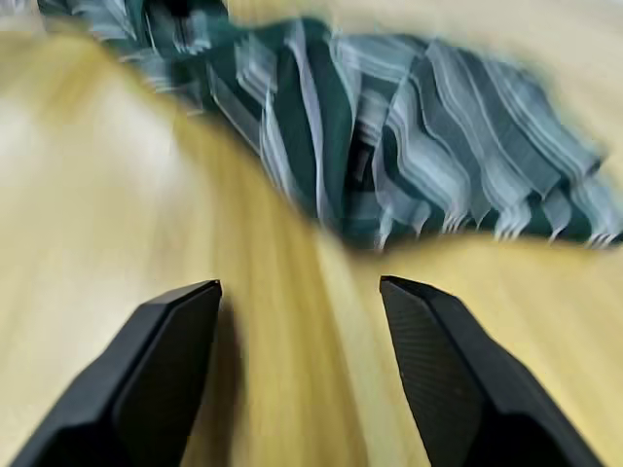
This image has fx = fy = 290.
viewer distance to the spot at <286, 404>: 3.6 in
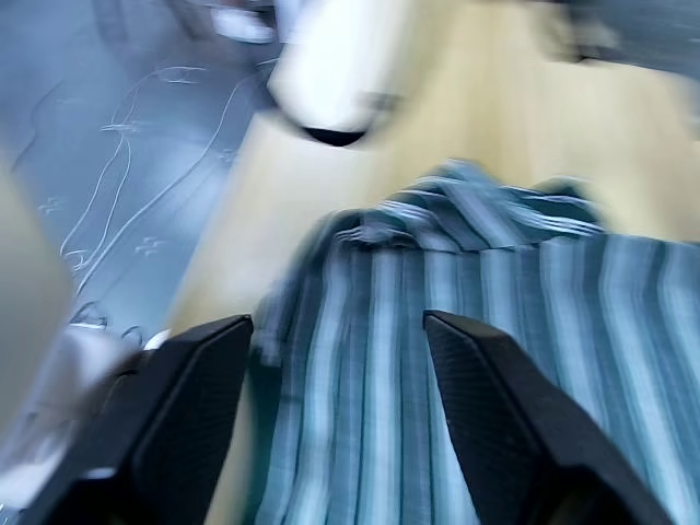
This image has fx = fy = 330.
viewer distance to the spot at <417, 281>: 8.5 in
